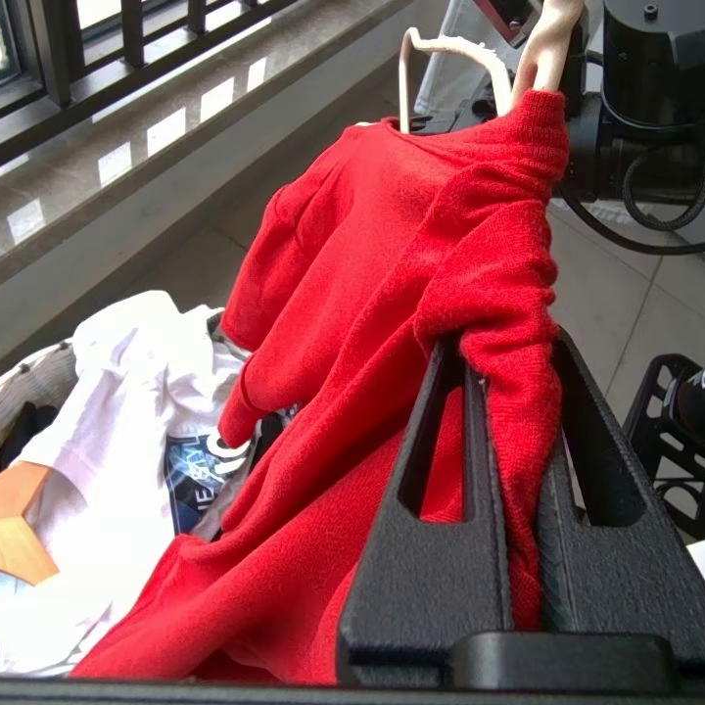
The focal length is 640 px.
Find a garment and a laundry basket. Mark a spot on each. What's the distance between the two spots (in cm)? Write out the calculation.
Garment: pixel (155, 370), depth ≈ 65.9 cm
Laundry basket: pixel (41, 380), depth ≈ 65.4 cm
Gap in the image plane ≈ 11.7 cm
Depth gap = 65.9 − 65.4 = 0.5 cm
Distance = √(gap in the image plane² + depth gap²) = √(11.7² + 0.5²) = 11.7 cm
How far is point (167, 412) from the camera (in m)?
0.658
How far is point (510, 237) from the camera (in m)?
0.126
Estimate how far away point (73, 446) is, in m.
0.616
